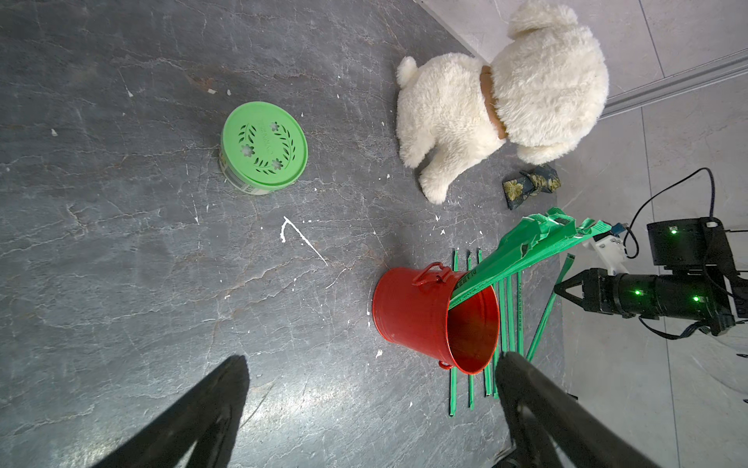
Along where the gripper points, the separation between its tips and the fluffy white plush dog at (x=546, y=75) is 23.0 cm.
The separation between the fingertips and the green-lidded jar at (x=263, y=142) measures 18.6 cm.
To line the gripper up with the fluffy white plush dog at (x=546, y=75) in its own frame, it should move 17.2 cm to the right and 9.4 cm up.
